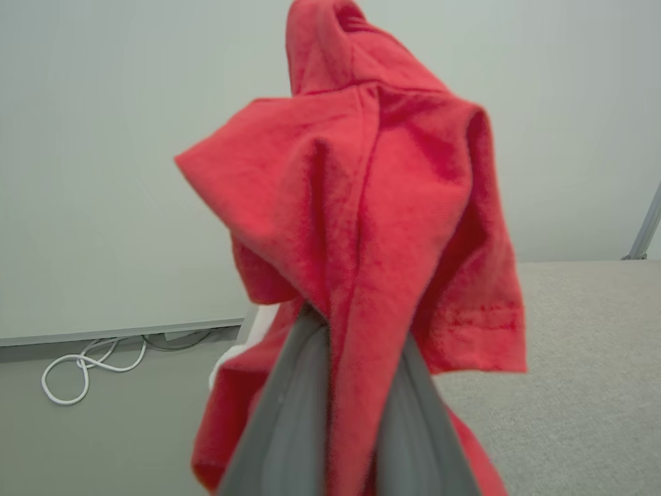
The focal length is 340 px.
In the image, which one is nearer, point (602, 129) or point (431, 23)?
point (431, 23)

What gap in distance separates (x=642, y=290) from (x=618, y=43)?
63.7cm

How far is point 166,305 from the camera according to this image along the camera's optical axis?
781 mm

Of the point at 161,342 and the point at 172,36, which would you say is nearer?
the point at 172,36

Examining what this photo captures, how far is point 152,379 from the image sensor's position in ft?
2.48

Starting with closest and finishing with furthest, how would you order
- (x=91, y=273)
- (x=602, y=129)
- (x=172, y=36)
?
(x=172, y=36) < (x=91, y=273) < (x=602, y=129)

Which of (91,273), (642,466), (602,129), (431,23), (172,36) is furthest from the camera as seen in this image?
(602,129)

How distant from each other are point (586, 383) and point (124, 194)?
765 mm

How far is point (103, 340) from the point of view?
847 mm

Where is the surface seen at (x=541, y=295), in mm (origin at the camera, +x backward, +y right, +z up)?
(-436, 285, -64)

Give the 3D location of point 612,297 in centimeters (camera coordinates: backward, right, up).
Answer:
(-43.2, 38.8, -6.9)

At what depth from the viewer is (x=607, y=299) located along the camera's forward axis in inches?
16.97

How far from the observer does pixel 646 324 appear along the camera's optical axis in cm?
37.6

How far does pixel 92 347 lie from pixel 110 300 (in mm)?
175

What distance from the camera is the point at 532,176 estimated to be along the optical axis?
2.724ft

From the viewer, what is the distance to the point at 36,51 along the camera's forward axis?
0.54m

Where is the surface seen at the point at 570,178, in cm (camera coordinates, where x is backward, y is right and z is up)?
(-85.7, 64.6, 18.7)

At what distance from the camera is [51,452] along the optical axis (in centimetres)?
59.7

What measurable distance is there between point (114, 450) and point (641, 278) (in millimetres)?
941

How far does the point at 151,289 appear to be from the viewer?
0.76 m

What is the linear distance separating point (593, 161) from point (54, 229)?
1.26 metres

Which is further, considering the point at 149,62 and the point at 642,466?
the point at 149,62

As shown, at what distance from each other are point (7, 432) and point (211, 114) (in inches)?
27.43
